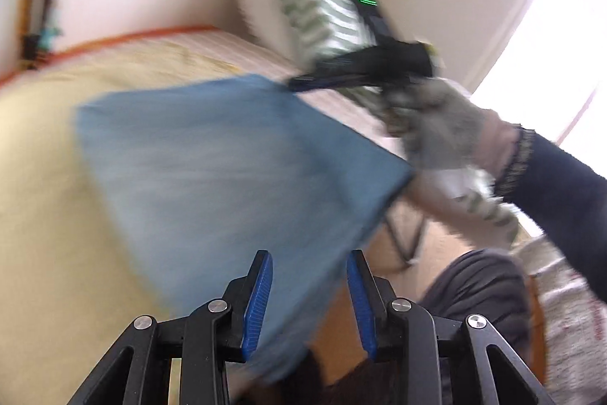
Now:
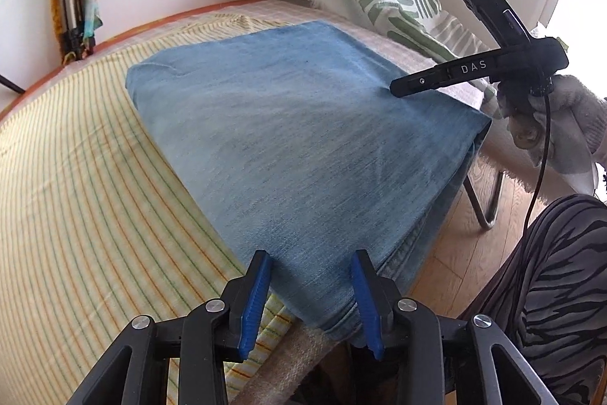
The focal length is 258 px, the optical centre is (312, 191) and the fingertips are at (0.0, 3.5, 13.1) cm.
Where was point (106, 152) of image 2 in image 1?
[52, 188]
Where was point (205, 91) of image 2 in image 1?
[144, 145]
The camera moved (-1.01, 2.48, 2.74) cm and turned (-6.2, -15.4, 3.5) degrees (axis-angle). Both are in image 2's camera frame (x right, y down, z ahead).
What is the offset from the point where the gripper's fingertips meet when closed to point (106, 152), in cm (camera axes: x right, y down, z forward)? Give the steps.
Match in image 1: (52, 188)
Lens distortion: too large to triangulate
Depth by eye ≈ 15.6 cm
Right of the camera ≈ -16.6 cm
Down from the camera ≈ -3.1 cm
From the fingertips = (right, down, depth) - fingertips = (-16.6, -3.1, 15.6) - (0.0, 3.5, 13.1) = (-16.6, -6.6, 2.5) cm
Would the fingertips close on that exact spot? no
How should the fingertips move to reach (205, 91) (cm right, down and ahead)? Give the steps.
Match in image 1: (144, 145)
Lens distortion: too large to triangulate
Depth by eye ≈ 16.3 cm
Right of the camera ≈ -7.7 cm
Down from the camera ≈ -7.1 cm
From the fingertips = (right, down, depth) - fingertips = (-7.7, -7.1, 16.3) - (0.0, 3.5, 13.1) = (-7.7, -10.6, 3.2) cm
Would the fingertips close on that exact spot? no
